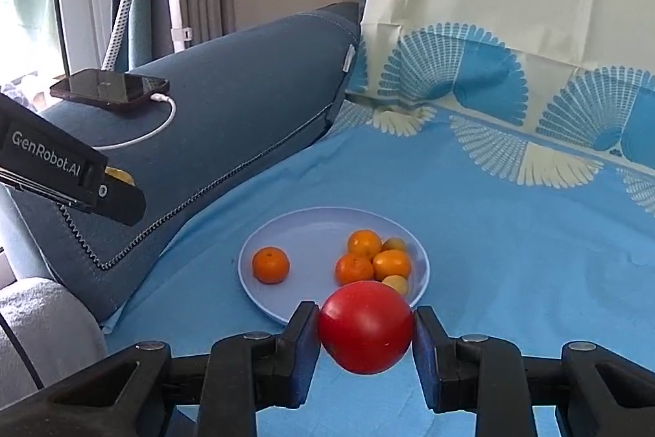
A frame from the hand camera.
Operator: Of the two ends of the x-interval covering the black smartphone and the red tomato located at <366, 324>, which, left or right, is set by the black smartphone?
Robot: left
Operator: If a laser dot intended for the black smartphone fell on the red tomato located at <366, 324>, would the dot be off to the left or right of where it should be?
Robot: right
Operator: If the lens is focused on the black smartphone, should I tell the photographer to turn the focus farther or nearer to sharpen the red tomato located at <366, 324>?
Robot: nearer
